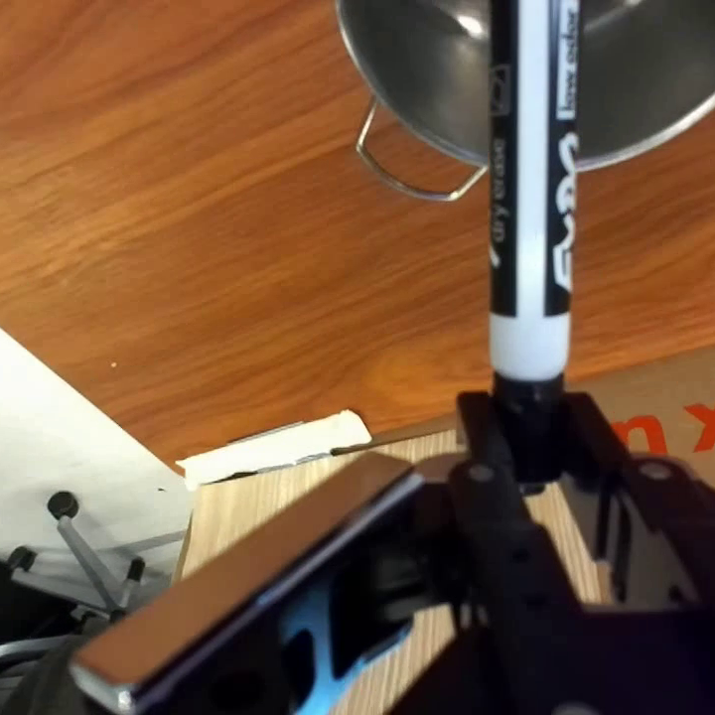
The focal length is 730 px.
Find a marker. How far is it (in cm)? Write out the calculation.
Location: (533, 66)
Edges: (490, 200), (575, 201)
Size in the image = √((575 − 490)² + (201 − 200)²) = 85 px
Physical size ≈ 1.7 cm
Depth = focal length × physical size ÷ size in the image = 730 × 1.7 ÷ 85 = 14.6 cm
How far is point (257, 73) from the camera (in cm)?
23.3
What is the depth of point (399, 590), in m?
0.122
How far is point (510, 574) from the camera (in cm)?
9.4
